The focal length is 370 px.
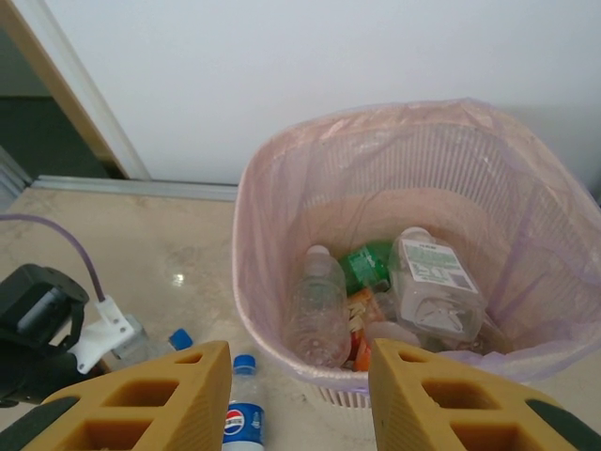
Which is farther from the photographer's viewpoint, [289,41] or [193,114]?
[193,114]

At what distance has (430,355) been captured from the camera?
0.08 m

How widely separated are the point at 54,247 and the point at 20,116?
2.78 m

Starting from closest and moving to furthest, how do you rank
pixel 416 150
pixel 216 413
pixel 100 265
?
pixel 216 413, pixel 416 150, pixel 100 265

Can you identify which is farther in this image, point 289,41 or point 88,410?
point 289,41

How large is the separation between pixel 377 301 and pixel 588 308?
19.4 cm

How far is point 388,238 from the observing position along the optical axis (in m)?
0.47

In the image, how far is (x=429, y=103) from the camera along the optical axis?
0.34 metres

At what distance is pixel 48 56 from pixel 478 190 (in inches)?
30.53

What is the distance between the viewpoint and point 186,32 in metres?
0.59

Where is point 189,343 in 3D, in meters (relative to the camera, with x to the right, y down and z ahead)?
(-0.152, 0.168, 0.515)

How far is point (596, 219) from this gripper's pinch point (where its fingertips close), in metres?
0.24

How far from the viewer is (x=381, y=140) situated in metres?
0.37

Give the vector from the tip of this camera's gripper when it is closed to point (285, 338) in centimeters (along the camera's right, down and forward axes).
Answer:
(-1.2, 6.7, 22.9)

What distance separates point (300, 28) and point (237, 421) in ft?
1.75

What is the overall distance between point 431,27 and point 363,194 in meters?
0.27

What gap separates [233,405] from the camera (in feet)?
1.42

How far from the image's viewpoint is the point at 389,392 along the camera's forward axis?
0.07 m

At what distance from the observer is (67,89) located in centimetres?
73.7

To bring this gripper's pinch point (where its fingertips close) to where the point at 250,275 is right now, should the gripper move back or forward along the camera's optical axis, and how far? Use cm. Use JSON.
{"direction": "forward", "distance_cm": 17.9}

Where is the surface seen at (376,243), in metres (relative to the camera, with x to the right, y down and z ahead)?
(0.098, 0.026, 0.468)

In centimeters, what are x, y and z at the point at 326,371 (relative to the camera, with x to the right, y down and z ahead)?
(1.5, 8.2, 20.3)

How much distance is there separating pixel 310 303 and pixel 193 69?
1.609 ft

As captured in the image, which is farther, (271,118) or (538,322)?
(271,118)

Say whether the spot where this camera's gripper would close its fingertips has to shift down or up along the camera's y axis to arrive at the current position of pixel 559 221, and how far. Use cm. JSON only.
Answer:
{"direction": "up", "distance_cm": 3.5}

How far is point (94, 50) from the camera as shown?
0.66 meters

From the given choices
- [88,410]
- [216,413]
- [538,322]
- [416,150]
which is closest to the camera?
[88,410]
